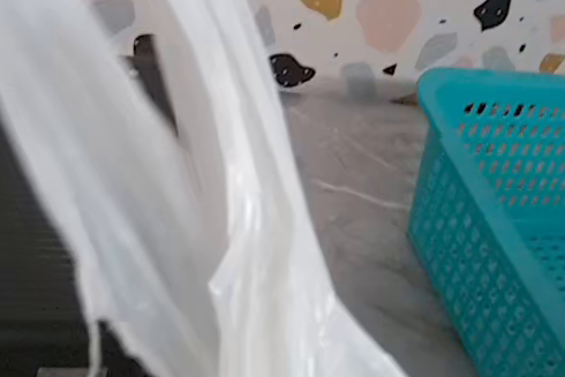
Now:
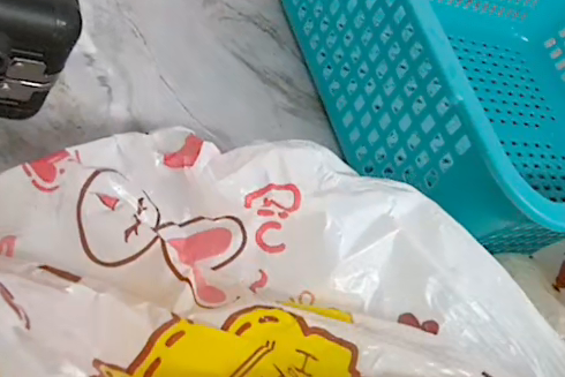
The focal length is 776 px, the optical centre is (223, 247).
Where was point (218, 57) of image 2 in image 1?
[353, 308]
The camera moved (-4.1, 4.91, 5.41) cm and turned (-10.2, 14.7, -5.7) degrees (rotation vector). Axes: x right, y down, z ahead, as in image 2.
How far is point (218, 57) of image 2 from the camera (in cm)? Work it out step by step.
Match in image 1: (353, 308)
Lens distortion: small, but non-square pixels can throw off triangulation
Estimated depth ≈ 42.6 cm
